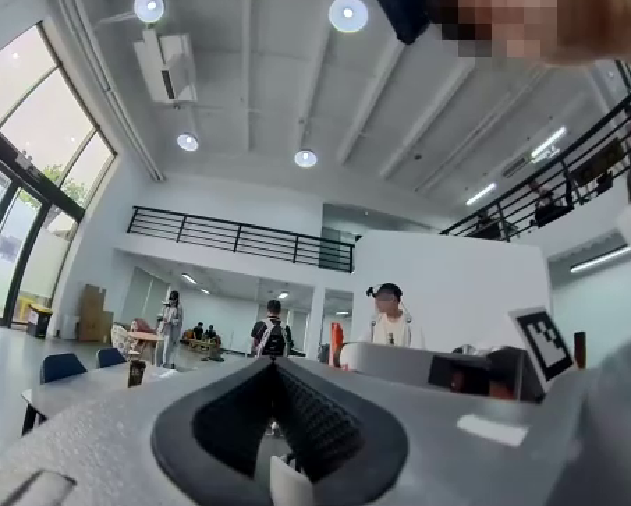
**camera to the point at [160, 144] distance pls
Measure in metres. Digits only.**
4.78

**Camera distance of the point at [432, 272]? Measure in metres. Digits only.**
3.01

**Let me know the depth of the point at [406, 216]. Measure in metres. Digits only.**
6.59

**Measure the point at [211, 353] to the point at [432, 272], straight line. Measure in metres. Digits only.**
8.10

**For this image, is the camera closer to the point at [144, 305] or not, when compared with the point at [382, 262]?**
No.

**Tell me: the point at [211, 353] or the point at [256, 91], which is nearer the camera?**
point at [256, 91]

